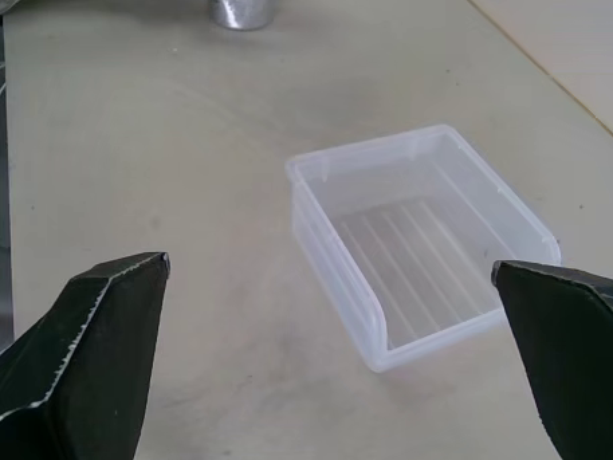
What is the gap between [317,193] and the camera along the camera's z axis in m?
0.281

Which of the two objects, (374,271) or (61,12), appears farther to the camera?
(61,12)

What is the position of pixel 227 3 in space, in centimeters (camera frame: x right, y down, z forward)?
(-6.1, -17.6, 40.3)

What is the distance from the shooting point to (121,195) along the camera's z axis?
295 millimetres

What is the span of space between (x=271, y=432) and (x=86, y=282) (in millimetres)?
169

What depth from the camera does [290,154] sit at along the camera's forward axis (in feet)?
1.102

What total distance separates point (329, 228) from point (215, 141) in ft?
0.412

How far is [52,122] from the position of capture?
1.067 feet

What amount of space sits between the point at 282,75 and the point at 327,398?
244 millimetres

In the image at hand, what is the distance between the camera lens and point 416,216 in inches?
12.30

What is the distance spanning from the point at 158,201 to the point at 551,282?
0.802ft

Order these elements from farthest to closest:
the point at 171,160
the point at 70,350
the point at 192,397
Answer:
the point at 171,160 → the point at 192,397 → the point at 70,350

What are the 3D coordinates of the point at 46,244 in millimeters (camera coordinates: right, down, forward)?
(-134, 7, 268)

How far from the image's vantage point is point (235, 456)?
0.216 metres

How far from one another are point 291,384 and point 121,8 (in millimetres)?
341

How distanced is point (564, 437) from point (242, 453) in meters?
0.162

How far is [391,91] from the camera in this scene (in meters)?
0.393

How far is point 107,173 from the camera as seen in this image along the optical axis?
0.998 ft

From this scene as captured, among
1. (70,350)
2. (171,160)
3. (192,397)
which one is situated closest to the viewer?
(70,350)

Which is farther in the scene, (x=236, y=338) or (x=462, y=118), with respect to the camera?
(x=462, y=118)

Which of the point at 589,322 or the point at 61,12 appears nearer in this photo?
the point at 589,322

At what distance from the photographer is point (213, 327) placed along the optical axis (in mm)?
251

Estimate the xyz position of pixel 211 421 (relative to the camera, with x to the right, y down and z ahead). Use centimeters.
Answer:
(-4.0, 8.1, 22.4)
